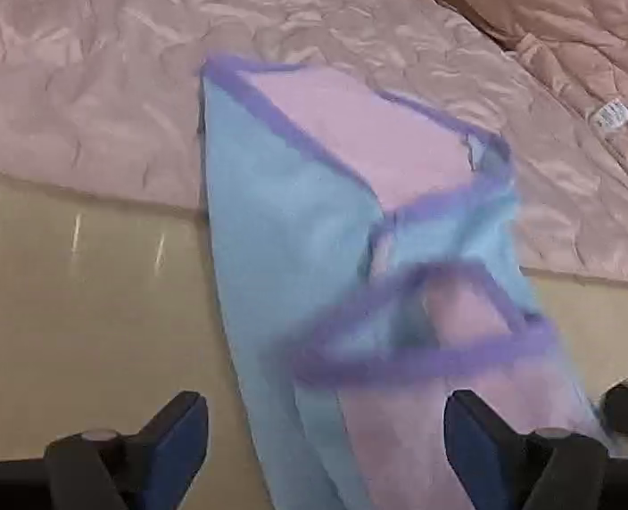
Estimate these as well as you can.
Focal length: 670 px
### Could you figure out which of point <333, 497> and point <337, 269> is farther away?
Point <337, 269>

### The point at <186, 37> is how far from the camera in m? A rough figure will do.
About 0.40 meters

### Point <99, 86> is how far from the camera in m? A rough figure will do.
About 0.31 meters

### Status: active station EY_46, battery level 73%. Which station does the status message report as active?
The active station is EY_46.

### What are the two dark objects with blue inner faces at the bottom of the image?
They are the fingers of a gripper.

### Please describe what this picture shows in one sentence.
A light blue and pink cloth with purple edging lies loosely folded across pink quilted fabric and a shiny beige surface, with the dark fingers of a gripper visible at the bottom.

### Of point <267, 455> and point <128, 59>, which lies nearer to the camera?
Point <267, 455>

